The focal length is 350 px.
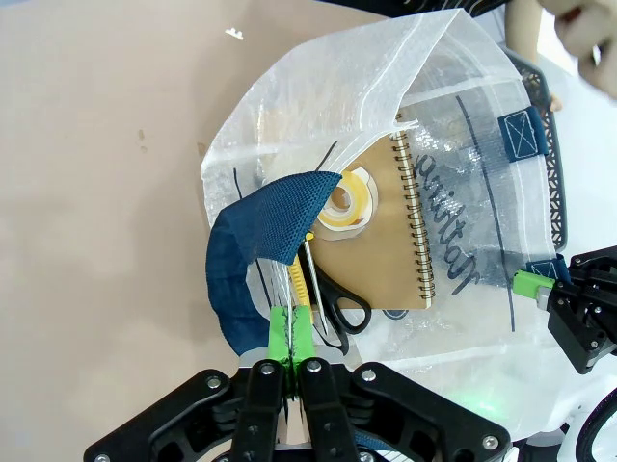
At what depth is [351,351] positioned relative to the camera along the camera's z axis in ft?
0.927

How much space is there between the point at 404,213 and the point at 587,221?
1217mm

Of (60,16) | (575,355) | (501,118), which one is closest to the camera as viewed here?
(575,355)

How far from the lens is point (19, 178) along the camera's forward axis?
0.224 meters

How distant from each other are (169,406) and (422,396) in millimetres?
74

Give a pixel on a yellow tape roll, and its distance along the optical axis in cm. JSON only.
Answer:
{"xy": [345, 200], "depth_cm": 23.4}

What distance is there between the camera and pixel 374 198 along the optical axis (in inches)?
9.09

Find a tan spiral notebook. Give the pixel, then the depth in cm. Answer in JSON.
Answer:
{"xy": [381, 231], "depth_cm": 23.6}

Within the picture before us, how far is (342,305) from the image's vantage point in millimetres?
274

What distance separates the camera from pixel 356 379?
10.2 centimetres

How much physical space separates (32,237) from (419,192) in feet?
1.054

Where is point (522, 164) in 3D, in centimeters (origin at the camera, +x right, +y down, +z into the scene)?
(12.9, -5.3, 18.7)

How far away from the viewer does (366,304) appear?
26.3 cm

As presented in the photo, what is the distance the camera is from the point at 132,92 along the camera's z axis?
277 mm

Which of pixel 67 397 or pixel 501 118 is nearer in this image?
pixel 501 118

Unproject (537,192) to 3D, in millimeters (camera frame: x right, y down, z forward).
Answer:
(139, -35, 186)

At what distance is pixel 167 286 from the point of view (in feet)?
0.984

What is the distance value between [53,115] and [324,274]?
11.27 inches

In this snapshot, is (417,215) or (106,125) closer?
(417,215)

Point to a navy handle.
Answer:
[260, 242]
